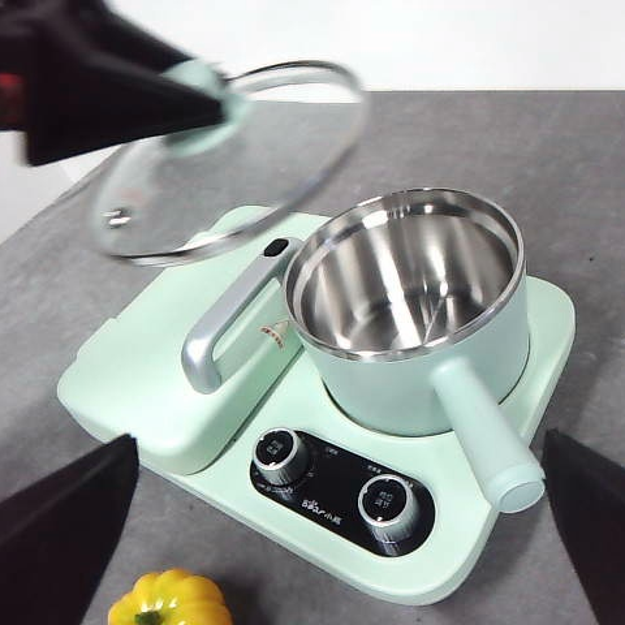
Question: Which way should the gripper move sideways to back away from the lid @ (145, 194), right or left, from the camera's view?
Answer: right

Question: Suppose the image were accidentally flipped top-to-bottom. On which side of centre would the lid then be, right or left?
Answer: left

